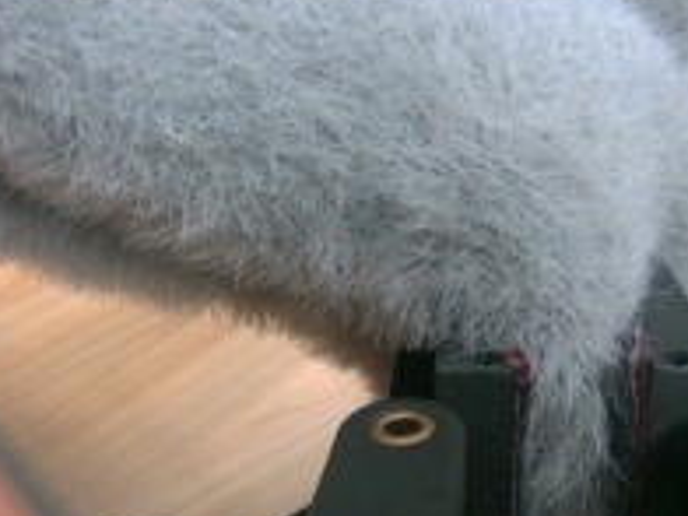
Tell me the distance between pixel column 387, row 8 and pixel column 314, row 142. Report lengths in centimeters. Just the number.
2.0

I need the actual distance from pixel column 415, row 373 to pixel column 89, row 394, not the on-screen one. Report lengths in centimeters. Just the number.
24.3

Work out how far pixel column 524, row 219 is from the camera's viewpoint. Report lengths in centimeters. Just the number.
8.7

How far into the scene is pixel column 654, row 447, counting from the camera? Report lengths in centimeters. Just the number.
7.3

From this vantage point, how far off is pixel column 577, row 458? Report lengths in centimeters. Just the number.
8.4

